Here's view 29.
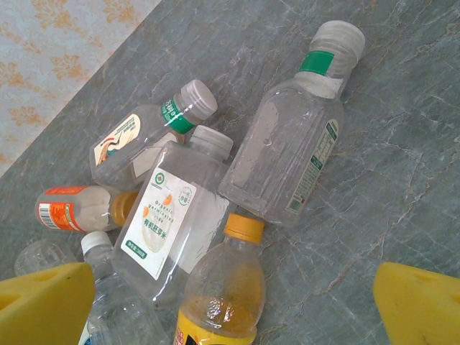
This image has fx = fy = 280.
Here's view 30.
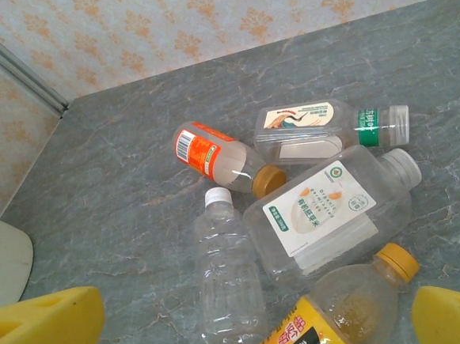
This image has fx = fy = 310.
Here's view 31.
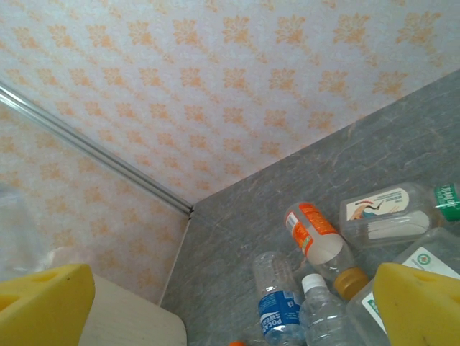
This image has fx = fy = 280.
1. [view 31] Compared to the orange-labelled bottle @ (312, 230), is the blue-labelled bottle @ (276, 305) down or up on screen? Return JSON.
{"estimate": "down"}
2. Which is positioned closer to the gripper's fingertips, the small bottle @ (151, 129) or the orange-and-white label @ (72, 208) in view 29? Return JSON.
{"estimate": "small bottle"}
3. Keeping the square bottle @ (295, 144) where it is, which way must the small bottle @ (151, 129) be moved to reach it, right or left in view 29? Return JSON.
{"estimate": "right"}
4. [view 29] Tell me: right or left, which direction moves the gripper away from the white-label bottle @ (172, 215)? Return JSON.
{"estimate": "right"}
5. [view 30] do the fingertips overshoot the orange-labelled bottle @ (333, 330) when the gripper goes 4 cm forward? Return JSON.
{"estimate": false}
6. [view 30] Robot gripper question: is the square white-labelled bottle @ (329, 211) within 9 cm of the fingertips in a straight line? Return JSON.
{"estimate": false}
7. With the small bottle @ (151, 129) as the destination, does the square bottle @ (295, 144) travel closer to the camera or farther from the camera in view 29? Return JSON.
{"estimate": "farther"}
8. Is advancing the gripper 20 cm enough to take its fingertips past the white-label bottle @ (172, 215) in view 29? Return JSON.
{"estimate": true}
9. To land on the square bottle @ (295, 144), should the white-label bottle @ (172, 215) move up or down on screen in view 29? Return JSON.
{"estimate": "up"}
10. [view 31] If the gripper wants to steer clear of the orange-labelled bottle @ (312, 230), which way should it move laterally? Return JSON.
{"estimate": "left"}
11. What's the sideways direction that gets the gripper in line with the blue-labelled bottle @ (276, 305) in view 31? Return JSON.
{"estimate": "right"}
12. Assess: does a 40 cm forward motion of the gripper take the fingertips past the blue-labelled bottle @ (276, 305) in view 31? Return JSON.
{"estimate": true}
